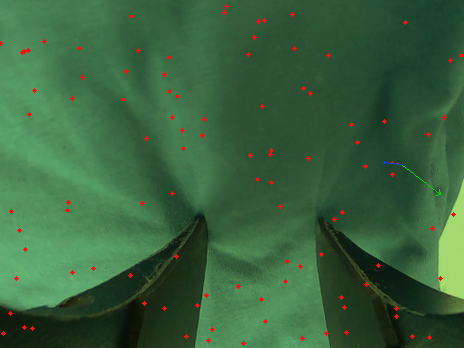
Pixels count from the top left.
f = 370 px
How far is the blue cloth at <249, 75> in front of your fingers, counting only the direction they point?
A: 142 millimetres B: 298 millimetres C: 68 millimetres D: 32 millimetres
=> D: 32 millimetres
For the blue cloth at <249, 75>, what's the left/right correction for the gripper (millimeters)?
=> 4 millimetres left.
